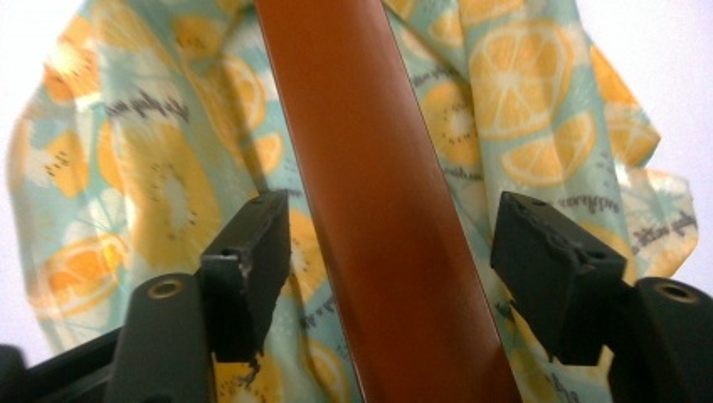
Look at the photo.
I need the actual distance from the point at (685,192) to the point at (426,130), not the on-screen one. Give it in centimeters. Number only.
10.2

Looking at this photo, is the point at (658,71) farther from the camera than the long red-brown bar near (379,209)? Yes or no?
yes

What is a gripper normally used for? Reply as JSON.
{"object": "gripper", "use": "grasping and holding objects"}

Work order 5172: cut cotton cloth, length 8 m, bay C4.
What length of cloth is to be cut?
8 m

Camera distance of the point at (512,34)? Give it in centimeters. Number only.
14.9

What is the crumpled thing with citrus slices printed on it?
A piece of cloth

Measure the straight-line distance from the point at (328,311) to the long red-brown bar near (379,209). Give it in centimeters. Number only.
7.7

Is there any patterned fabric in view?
Yes, there is a patterned cloth in view.

